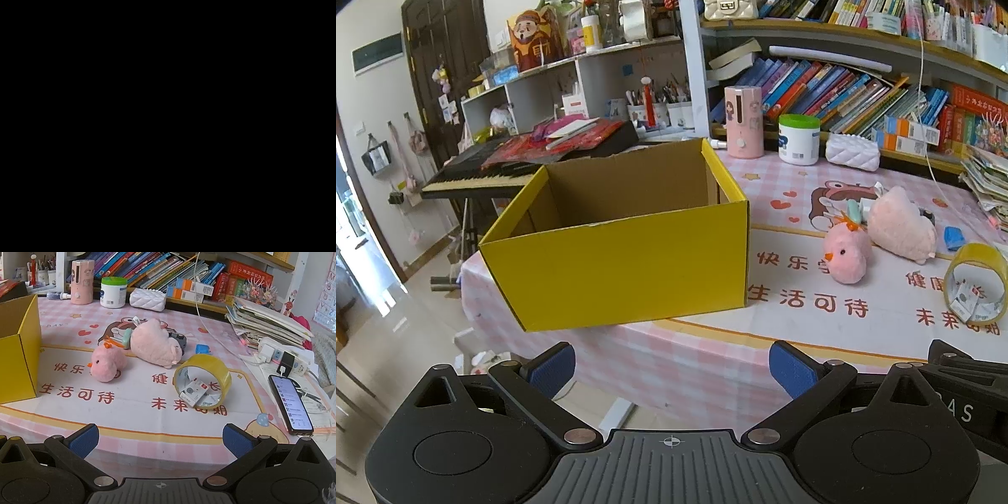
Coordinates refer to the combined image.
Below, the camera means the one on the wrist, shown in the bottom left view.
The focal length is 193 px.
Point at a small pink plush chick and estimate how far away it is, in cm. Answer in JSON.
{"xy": [108, 364], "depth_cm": 31.0}
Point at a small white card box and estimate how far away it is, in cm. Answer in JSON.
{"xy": [192, 393], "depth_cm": 31.4}
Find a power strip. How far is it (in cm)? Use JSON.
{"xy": [301, 366], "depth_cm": 44.4}
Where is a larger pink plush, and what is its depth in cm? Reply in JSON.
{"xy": [156, 345], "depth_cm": 35.7}
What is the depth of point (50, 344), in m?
0.393
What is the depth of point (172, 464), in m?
0.238
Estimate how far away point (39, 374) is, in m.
0.314
